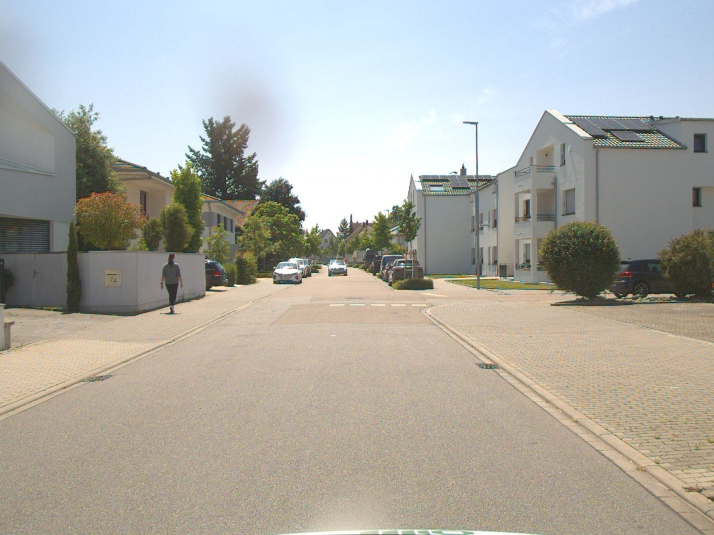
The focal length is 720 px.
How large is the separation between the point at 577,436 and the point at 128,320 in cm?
1521

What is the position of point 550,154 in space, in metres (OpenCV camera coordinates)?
(12.63, -7.08, 46.69)

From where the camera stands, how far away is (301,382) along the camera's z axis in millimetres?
9167

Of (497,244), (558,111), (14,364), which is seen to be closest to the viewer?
(14,364)

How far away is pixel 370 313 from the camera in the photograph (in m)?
20.6

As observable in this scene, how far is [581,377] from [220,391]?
4604 mm

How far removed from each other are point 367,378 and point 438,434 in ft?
10.0

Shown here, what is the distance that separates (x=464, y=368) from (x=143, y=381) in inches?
176

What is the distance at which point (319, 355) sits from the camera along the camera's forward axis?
11.7 meters

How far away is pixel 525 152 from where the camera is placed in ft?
159

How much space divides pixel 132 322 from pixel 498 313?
32.2ft

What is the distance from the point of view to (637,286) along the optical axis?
27.0 meters

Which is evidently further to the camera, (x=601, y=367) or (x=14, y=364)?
(x=14, y=364)

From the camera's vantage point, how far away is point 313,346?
1301 cm

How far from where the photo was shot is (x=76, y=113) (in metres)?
29.4

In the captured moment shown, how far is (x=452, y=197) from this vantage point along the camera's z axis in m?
68.5

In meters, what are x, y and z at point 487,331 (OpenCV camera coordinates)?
(2.81, 1.31, 15.44)

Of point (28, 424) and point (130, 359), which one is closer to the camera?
point (28, 424)

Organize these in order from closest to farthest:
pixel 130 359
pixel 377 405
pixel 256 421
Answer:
1. pixel 256 421
2. pixel 377 405
3. pixel 130 359

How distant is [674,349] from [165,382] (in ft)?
26.1

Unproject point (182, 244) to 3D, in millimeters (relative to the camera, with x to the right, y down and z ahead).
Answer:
(-6931, -845, 28817)

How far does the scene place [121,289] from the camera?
21.6 m
